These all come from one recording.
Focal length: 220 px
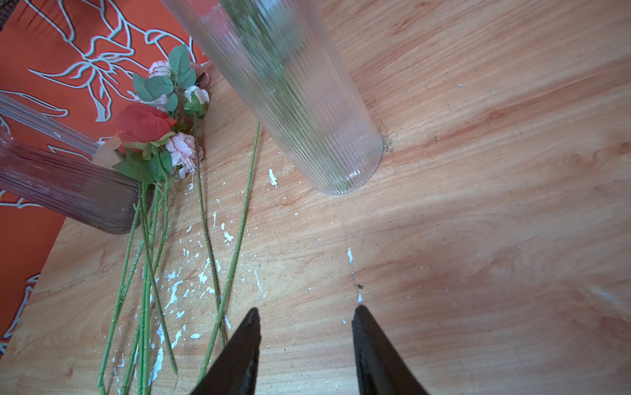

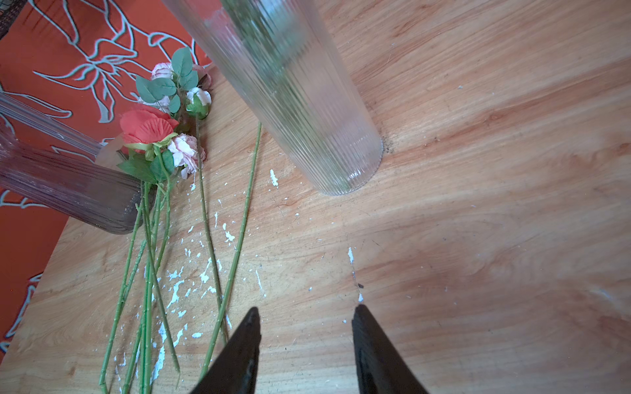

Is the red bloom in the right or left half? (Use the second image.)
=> left
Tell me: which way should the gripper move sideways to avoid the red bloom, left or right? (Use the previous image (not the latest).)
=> right
